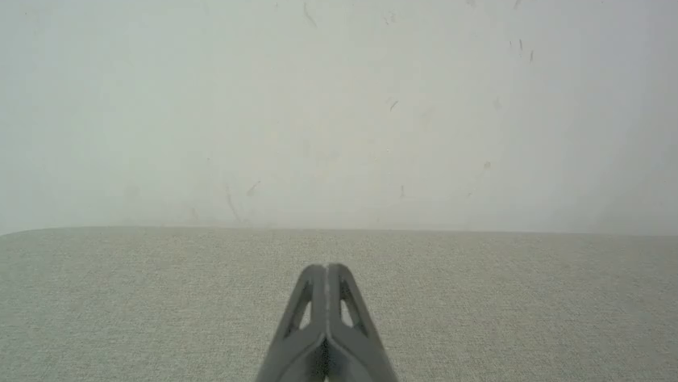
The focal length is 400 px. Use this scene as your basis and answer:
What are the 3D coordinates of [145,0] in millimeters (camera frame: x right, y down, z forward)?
(-238, -233, 516)

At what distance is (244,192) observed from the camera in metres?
0.614

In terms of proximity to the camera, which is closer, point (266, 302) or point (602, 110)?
point (266, 302)

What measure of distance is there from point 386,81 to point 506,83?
0.168m

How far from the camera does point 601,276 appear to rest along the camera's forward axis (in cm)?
37.2

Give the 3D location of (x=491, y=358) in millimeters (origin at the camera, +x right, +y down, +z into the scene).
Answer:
(106, 116, 259)

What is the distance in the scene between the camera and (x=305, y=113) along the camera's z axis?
0.574 m

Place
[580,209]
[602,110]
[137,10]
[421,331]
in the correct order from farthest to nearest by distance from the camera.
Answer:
[580,209] > [602,110] > [137,10] > [421,331]

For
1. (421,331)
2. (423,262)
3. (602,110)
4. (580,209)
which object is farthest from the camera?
(580,209)

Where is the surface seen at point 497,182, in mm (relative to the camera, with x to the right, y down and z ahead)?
(247, -12, 623)

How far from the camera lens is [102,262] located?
0.376 meters

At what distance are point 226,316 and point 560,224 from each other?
58.2cm

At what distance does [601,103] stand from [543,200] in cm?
15.9

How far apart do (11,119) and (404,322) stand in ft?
1.995

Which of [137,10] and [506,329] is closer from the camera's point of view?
[506,329]

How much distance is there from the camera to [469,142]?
0.597 meters

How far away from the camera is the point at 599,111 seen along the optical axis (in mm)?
586

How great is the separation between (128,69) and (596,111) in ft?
2.149

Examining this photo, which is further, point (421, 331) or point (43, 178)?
point (43, 178)

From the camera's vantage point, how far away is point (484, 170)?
61.5 centimetres

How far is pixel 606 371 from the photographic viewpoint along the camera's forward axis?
0.252 metres

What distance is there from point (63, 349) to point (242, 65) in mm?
401

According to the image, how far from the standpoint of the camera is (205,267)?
0.367 m
